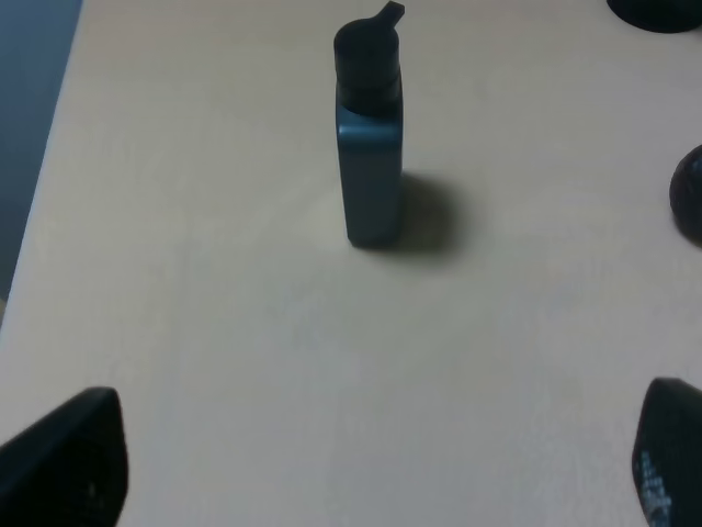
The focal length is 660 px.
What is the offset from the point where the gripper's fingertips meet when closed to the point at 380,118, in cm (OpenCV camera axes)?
(0.8, -10.6, 21.4)

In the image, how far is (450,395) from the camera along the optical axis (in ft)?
1.209

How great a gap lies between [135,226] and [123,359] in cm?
9.3

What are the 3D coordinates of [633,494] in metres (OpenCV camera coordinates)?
(0.140, 0.115, 0.341)

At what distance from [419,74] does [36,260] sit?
0.965 ft

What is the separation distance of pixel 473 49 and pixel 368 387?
282 millimetres

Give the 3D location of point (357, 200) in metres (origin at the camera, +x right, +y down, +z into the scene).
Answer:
(0.000, -0.038, 0.377)

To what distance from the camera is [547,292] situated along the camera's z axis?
0.400 meters

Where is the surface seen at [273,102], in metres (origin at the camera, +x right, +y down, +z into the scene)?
(-0.061, -0.120, 0.486)

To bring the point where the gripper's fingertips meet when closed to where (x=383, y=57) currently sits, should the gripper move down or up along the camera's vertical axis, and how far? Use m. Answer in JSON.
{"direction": "up", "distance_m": 0.128}

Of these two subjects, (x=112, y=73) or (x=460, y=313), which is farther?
(x=112, y=73)

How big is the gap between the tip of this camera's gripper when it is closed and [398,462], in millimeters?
239

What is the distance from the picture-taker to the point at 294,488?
1.132ft

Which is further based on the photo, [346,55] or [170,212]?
[170,212]

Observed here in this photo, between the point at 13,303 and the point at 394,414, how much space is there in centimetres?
23.8

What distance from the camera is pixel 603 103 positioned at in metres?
0.478

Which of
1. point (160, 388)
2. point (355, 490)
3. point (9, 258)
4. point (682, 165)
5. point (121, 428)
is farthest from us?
point (9, 258)

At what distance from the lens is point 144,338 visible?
390 mm

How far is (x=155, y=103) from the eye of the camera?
0.488 meters

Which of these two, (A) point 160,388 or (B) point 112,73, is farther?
(B) point 112,73

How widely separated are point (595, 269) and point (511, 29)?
0.219 metres

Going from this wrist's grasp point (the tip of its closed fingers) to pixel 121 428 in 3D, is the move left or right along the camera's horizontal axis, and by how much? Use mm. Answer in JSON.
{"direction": "left", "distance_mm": 47}

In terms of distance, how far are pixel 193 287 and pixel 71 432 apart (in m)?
0.310

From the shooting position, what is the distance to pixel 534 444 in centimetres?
35.5

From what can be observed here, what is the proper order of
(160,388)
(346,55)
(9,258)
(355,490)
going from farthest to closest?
(9,258)
(160,388)
(355,490)
(346,55)

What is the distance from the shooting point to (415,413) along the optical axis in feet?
1.193

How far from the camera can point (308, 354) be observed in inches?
15.07
